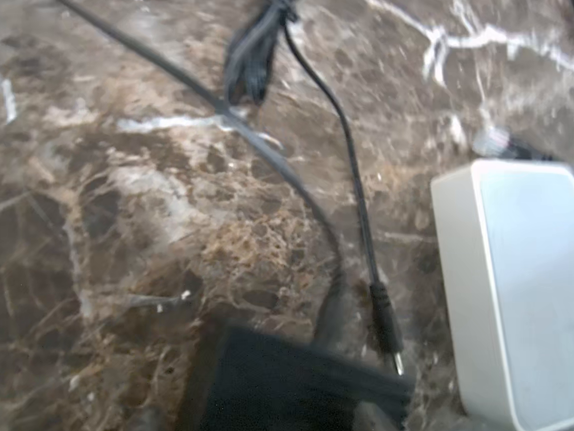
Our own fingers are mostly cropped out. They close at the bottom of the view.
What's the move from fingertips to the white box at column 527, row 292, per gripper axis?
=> 11.2 centimeters to the right, 0.5 centimeters up, 5.1 centimeters forward
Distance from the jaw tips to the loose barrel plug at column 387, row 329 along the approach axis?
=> 4.5 centimeters
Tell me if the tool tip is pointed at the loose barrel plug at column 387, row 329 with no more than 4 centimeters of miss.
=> no
